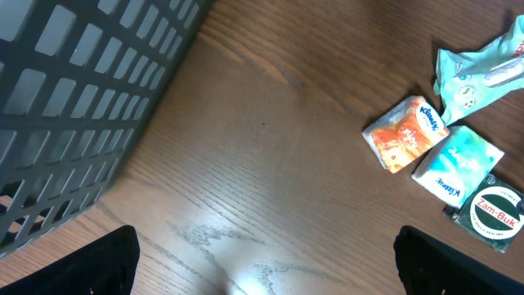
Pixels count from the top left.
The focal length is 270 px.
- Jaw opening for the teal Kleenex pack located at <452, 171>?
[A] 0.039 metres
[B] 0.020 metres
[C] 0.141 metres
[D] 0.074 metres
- D
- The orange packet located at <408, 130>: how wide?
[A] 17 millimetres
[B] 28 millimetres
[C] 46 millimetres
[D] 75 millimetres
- D
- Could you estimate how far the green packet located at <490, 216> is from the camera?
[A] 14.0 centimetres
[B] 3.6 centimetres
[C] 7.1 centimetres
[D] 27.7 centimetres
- D
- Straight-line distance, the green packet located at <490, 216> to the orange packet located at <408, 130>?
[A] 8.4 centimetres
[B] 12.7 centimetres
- B
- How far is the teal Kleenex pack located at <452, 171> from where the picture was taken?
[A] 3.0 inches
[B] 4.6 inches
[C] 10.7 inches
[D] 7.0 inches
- C
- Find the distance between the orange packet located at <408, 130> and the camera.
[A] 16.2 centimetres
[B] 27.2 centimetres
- B
